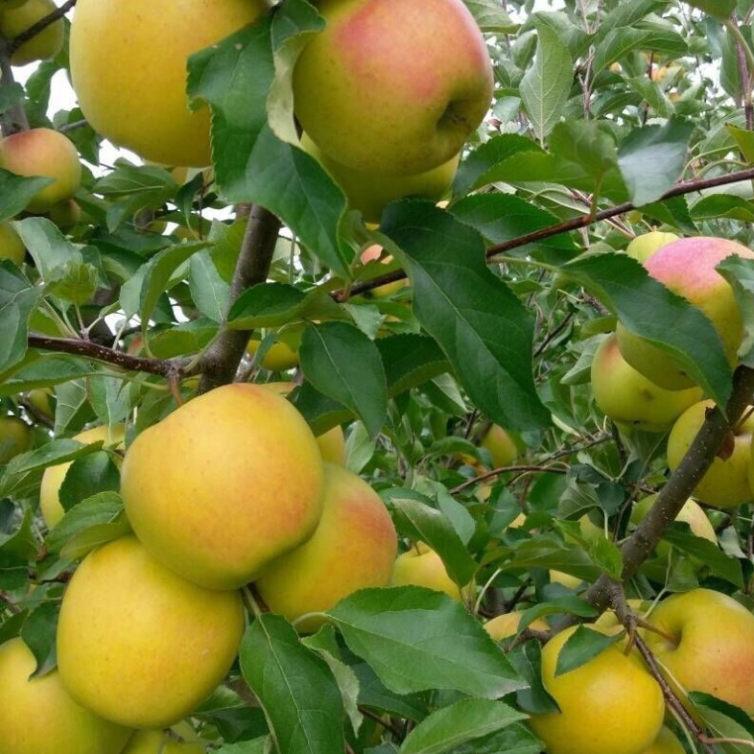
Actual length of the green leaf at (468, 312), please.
Roughly 3.5 in
